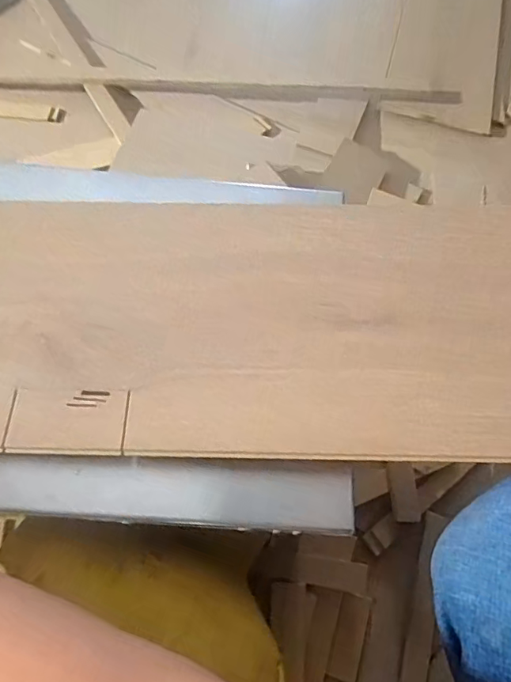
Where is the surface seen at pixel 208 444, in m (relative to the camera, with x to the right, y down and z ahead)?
(-0.030, 0.067, 0.320)

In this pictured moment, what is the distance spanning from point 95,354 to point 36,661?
180mm

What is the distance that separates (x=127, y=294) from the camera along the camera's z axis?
0.36 meters

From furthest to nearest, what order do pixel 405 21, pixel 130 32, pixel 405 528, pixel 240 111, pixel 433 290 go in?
pixel 405 21
pixel 130 32
pixel 240 111
pixel 405 528
pixel 433 290

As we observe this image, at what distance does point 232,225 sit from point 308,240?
6.2cm

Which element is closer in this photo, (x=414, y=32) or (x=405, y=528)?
(x=405, y=528)

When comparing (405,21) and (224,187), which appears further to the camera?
(405,21)

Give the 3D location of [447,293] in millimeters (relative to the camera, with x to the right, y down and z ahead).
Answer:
(143, -36, 360)

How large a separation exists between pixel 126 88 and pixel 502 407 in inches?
32.11

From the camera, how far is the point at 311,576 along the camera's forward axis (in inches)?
20.99

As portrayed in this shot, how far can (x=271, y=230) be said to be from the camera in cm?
38.2

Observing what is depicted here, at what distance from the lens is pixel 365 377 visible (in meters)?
0.34

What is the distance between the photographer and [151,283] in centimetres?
36.9

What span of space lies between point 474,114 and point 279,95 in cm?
35.6

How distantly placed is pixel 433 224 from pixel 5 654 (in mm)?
380

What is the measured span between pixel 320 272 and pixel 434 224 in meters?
0.10

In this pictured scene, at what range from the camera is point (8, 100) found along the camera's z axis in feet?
2.80

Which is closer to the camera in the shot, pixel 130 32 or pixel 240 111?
pixel 240 111

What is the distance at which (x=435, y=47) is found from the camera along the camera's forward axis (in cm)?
125.2

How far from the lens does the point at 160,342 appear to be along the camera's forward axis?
34.9cm

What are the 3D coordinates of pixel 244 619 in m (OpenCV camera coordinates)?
(-0.008, 0.198, 0.357)

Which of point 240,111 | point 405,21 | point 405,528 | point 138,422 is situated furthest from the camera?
point 405,21

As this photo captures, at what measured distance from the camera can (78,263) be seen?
14.79 inches
